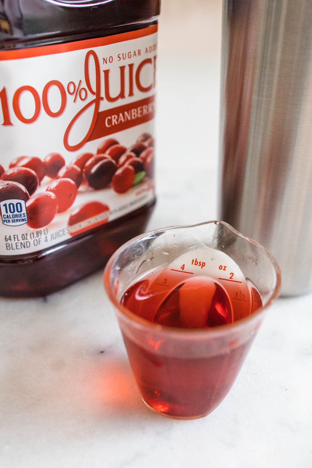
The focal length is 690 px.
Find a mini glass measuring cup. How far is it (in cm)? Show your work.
Location: (196, 311)
Opposite edges: (169, 416), (207, 222)
Size in pixels = sqrt((207 - 169)^2 + (416 - 222)^2) = 198 px
True size ≈ 7.2 cm
Depth = focal length * true size / size in pixels = 690 * 7.2 / 198 = 25.1 cm
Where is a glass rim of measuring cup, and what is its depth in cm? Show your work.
Location: (189, 331)
Opposite edges: (104, 287), (280, 288)
Size in pixels = sqrt((280 - 104)^2 + (288 - 287)^2) = 176 px
True size ≈ 5.6 cm
Depth = focal length * true size / size in pixels = 690 * 5.6 / 176 = 22.0 cm
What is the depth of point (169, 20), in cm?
37.2
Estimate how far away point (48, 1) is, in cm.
24.4
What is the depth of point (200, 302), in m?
0.258
